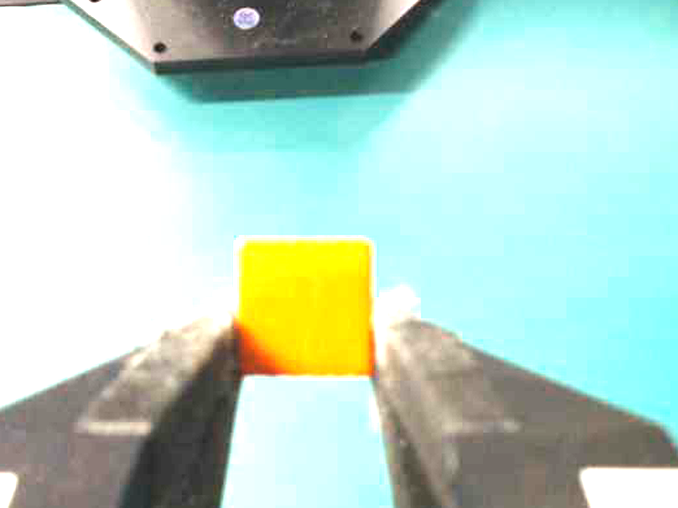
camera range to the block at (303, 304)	14.5 cm
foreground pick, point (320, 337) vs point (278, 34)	point (320, 337)
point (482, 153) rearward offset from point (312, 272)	17.3 cm
